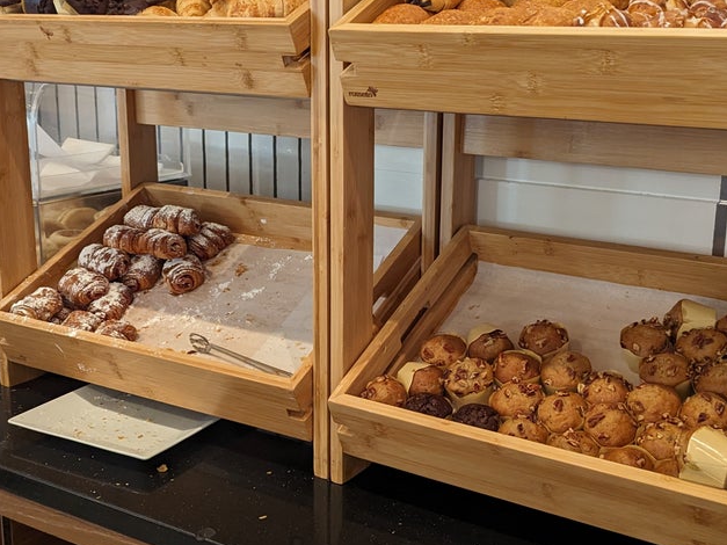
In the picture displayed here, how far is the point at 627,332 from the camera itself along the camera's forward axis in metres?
1.41

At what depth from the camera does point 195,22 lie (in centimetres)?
133

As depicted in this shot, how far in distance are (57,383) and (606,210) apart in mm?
1139

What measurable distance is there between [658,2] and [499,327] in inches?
24.3

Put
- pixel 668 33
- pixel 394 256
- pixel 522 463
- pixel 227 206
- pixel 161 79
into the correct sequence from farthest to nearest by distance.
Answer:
pixel 227 206 → pixel 394 256 → pixel 161 79 → pixel 522 463 → pixel 668 33

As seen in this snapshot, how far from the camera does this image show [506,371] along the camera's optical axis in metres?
1.40

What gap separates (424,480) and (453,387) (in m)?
0.20

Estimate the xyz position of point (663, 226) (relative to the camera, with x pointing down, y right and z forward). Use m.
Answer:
(-0.08, 0.53, 1.60)

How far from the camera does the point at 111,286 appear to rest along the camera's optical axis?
1.83m

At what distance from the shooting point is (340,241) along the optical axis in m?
1.38

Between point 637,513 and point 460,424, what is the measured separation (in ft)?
0.85

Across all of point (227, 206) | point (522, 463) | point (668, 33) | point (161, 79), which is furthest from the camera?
point (227, 206)

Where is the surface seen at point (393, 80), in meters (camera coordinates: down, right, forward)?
(-0.26, 0.04, 1.22)

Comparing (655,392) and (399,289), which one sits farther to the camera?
(399,289)

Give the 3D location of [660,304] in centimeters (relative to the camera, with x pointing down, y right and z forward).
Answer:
(5, 49, 152)

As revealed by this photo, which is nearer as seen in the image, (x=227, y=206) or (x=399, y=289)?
(x=399, y=289)

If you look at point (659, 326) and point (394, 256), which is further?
point (394, 256)

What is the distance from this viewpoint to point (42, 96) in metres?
2.17

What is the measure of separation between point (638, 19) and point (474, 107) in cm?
23

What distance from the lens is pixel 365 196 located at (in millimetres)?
1412

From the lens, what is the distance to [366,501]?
4.68 ft

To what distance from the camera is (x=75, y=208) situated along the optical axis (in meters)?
2.10

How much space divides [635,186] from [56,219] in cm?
125
